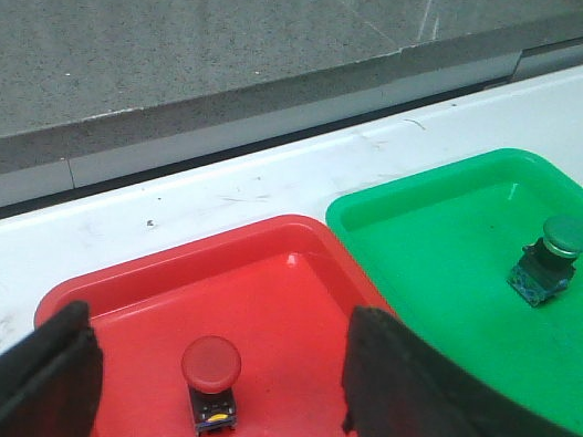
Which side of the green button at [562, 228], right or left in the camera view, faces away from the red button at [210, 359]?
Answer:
Right.
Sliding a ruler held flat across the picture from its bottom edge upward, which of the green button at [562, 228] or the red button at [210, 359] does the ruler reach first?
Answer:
The red button.
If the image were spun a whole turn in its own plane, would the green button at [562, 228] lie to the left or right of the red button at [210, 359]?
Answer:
Right.
